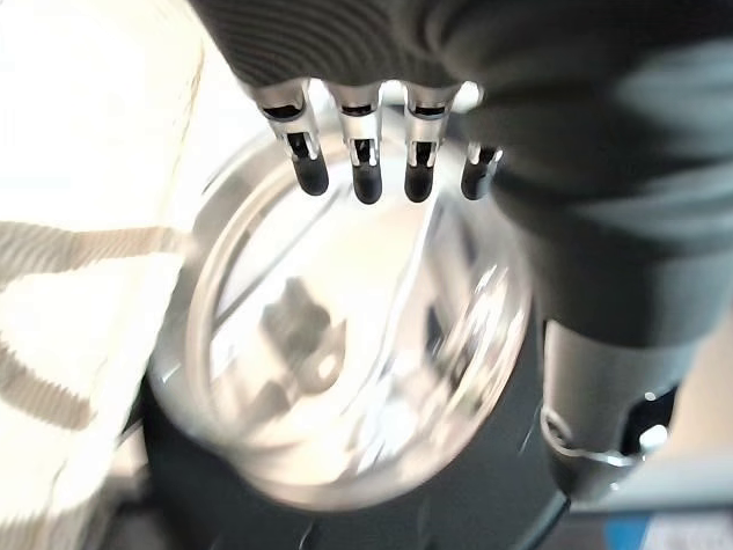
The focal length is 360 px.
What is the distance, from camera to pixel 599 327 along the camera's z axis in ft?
0.218

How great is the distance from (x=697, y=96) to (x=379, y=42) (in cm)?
5.2

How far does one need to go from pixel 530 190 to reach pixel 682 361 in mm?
42

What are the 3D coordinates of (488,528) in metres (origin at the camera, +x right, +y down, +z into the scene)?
(0.078, 0.162, 0.223)

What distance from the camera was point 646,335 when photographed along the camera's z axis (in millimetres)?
63

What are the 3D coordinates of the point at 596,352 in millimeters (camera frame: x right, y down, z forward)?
(45, 15, 69)

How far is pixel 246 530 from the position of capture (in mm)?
257

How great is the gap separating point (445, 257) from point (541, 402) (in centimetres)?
12.5

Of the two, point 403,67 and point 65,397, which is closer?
point 403,67

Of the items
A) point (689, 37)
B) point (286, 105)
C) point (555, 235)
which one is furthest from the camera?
point (286, 105)

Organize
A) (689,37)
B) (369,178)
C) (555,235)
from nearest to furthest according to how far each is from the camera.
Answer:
1. (689,37)
2. (555,235)
3. (369,178)

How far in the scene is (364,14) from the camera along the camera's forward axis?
0.220 ft

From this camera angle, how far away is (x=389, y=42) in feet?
0.236

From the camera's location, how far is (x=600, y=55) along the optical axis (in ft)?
0.150

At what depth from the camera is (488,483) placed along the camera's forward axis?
9.29 inches

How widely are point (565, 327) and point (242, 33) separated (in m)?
0.089

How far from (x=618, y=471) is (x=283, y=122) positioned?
0.133 metres

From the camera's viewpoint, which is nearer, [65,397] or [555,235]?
[555,235]

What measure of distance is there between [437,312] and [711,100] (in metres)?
0.238

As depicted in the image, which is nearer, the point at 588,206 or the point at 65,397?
the point at 588,206

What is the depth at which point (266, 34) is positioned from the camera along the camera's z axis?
78 millimetres

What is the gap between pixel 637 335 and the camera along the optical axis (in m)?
0.063

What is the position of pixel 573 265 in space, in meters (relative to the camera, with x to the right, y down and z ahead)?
(0.037, -0.002, 0.064)
